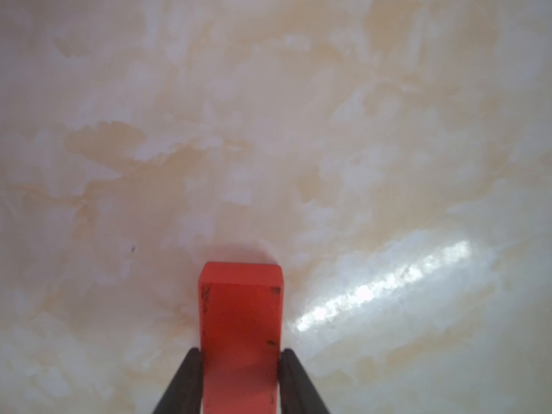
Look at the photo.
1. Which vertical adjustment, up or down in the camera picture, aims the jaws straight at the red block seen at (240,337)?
up
